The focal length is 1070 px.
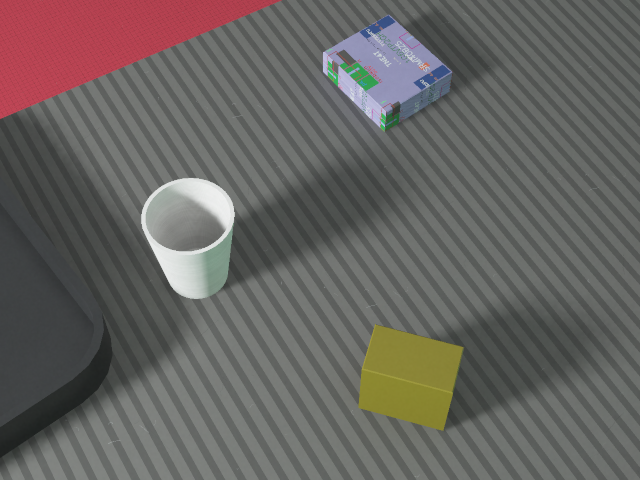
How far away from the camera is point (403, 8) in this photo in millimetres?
1021

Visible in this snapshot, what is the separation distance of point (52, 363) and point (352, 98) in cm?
35.0

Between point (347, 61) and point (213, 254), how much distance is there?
0.25 m

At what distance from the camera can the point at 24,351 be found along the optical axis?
819 millimetres

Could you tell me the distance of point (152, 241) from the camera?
780 millimetres

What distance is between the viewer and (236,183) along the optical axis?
909 millimetres

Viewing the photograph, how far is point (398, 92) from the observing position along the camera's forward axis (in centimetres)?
92.8

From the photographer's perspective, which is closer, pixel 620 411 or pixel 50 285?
pixel 620 411

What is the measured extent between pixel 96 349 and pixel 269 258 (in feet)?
0.54

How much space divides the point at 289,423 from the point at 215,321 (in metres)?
0.10

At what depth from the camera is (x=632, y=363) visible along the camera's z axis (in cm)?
82.0

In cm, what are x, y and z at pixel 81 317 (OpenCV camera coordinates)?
(-18.6, 6.0, 83.5)

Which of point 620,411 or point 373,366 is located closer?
point 373,366

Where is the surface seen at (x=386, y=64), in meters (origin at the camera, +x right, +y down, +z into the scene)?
(0.059, -0.155, 0.946)

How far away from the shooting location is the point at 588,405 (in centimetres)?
80.1

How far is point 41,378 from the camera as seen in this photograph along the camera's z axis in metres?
0.81
